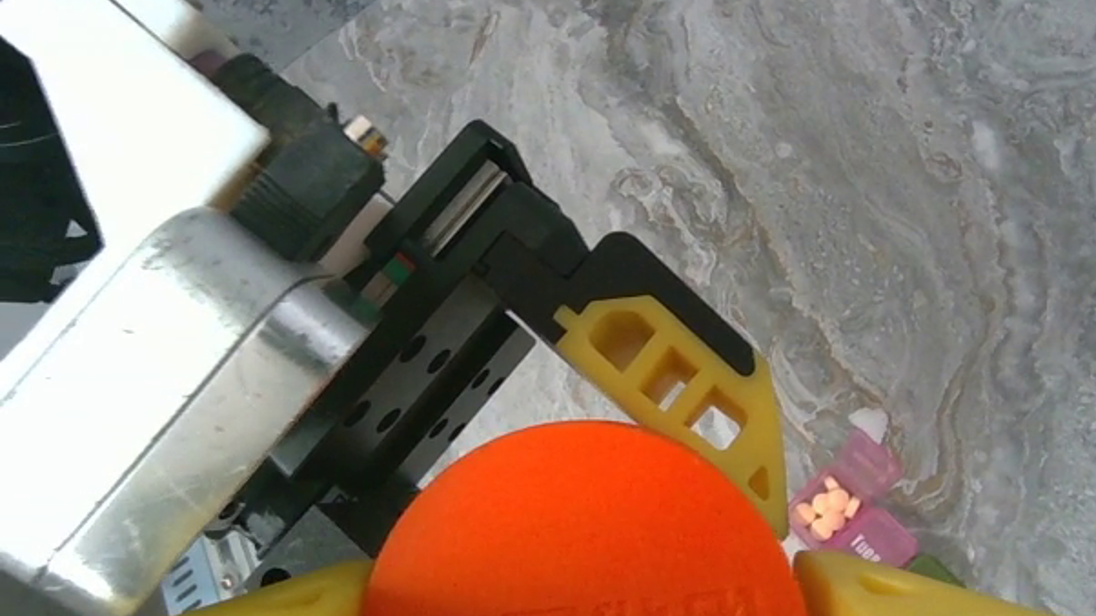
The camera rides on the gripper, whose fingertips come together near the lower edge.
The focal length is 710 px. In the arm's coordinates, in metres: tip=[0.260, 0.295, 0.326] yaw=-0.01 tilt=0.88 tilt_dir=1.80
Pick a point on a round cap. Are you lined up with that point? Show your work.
Round cap: at (583, 602)
Spot straight below the gripper: (593, 589)
Offset right in the image ≈ 0.004 m
Offset up in the image ≈ -0.003 m
Image right, in the arm's axes = (cos(yaw), sin(yaw)) = (cos(-0.01), sin(-0.01)) = (1.000, -0.010)
Image up, in the arm's axes = (-sin(yaw), cos(yaw)) = (0.010, 1.000)
Move = offset right × image right + offset up × image up = 0.004 × (1.000, -0.010) + (-0.003) × (0.010, 1.000) = (0.004, -0.003) m
Goal = tip + move = (0.260, 0.295) + (0.004, -0.003) = (0.264, 0.292) m
Distance to move = √(0.004² + (-0.003)²) = 0.005 m
Lined up (within 0.02 m)? 0.005 < 0.02, so yes
